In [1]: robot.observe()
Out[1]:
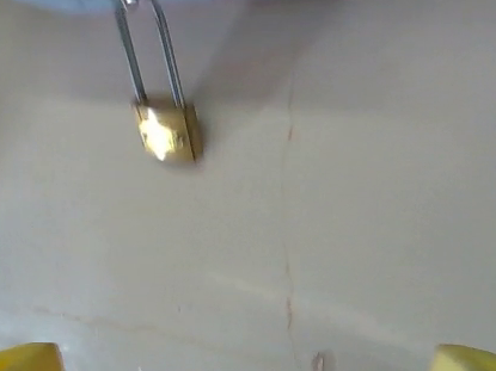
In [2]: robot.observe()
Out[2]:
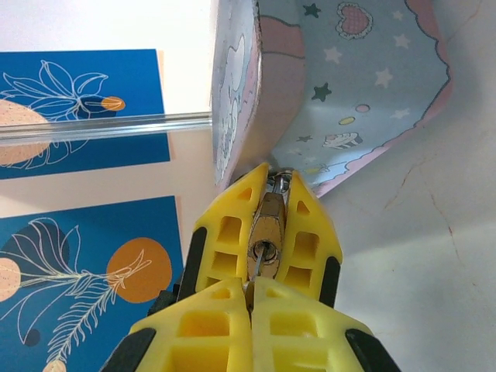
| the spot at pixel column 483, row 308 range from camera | 0.125 metres |
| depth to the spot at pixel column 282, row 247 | 0.110 metres |
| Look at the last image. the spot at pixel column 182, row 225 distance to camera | 0.838 metres |
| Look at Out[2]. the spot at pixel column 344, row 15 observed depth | 0.104 metres |
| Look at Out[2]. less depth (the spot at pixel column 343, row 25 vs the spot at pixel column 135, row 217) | the spot at pixel column 343, row 25 |
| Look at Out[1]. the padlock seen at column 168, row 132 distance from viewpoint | 0.202 metres |
